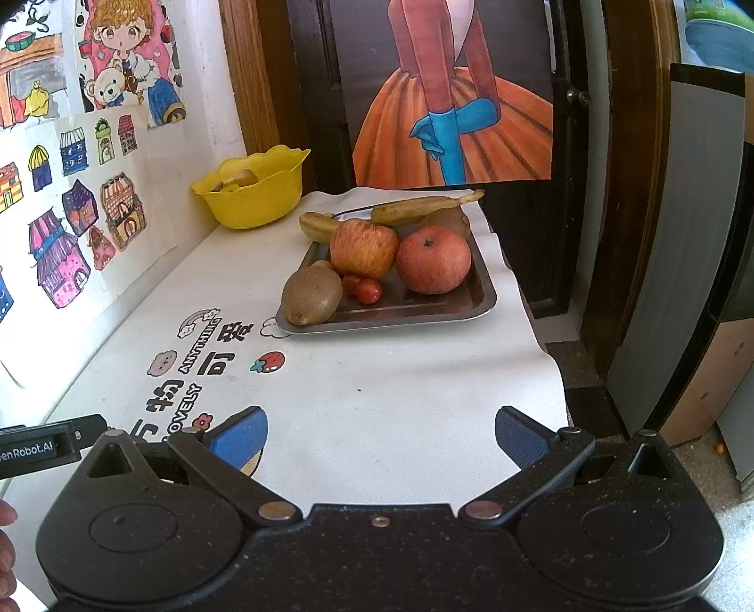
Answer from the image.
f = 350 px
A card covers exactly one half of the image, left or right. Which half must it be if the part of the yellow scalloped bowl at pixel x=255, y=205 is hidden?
left

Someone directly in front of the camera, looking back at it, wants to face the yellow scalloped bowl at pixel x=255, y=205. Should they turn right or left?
right

